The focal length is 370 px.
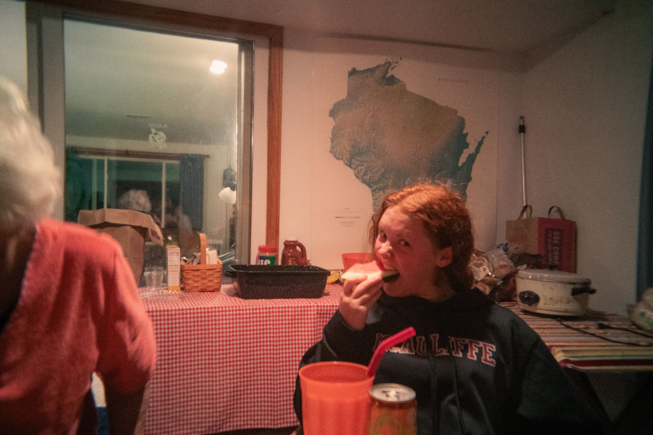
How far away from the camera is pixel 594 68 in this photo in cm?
217

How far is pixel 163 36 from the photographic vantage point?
221cm

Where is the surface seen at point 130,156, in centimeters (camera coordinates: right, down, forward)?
(-114, -35, 217)

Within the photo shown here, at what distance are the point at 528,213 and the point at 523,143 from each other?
51cm

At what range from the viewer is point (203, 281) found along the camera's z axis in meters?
1.92

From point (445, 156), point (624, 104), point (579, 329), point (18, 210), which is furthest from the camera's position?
point (445, 156)

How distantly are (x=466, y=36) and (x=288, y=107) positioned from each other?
4.23ft

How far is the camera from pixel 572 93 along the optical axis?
2311 mm

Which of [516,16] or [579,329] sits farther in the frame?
[516,16]

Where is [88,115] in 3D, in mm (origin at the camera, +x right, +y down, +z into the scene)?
(-1356, -583, 2113)

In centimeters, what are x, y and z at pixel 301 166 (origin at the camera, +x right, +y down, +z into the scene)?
(-16, -33, 238)

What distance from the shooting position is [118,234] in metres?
1.82

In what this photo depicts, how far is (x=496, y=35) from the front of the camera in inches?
96.5

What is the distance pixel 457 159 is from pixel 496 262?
825 millimetres

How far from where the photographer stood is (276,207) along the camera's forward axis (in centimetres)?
232

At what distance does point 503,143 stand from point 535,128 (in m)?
0.22

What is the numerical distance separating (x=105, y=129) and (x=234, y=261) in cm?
106

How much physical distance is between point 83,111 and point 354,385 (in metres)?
2.24

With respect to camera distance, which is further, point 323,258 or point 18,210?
point 323,258

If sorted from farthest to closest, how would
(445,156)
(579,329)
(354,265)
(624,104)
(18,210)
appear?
(445,156) → (624,104) → (579,329) → (354,265) → (18,210)

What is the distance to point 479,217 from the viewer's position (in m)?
2.64

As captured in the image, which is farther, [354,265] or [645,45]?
[645,45]

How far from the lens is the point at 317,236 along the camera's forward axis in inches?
94.8
